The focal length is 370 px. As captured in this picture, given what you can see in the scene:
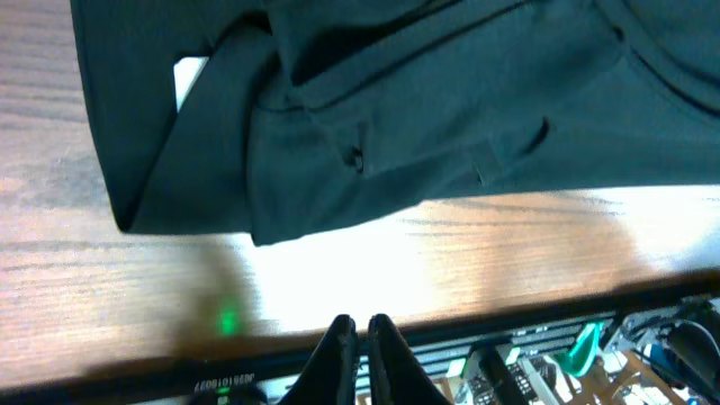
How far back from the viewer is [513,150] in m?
0.237

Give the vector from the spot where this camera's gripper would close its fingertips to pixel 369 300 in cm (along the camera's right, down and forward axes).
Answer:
(0.7, 4.9, 21.3)

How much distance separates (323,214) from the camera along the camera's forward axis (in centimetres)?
22.8

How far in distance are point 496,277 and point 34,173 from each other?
33.9cm

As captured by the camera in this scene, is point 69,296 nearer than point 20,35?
No

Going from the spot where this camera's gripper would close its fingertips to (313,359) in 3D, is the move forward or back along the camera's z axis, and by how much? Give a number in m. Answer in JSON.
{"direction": "back", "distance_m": 0.027}

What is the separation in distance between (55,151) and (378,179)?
0.174 m

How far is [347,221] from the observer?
23.4 cm

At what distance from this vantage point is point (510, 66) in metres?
0.197

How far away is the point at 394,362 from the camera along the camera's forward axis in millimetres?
67

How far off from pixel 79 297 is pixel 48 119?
0.123 metres

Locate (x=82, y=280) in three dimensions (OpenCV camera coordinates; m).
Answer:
(-0.180, 0.050, 0.232)

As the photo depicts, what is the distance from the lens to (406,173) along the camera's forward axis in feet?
0.748

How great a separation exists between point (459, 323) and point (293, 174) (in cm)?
24.1

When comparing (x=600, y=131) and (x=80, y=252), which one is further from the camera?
(x=600, y=131)

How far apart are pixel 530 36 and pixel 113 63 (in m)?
0.211

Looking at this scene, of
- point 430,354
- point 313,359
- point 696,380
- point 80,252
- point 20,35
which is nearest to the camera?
point 313,359

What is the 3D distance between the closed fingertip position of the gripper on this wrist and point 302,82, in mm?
125

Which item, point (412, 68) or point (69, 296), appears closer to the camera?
point (412, 68)

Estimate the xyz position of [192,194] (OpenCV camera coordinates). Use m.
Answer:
(-0.094, -0.005, 0.202)

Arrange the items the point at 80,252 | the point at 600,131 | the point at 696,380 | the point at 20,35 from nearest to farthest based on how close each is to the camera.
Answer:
the point at 20,35 → the point at 80,252 → the point at 600,131 → the point at 696,380

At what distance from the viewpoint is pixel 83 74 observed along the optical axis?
0.554ft

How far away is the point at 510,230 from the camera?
304 millimetres

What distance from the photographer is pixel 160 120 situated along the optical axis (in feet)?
0.617

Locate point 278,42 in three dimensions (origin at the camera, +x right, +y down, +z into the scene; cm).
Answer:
(-3.9, -7.6, 17.1)

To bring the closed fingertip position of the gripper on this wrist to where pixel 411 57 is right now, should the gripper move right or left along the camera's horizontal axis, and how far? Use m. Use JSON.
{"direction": "right", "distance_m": 0.025}

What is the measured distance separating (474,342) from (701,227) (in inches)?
10.51
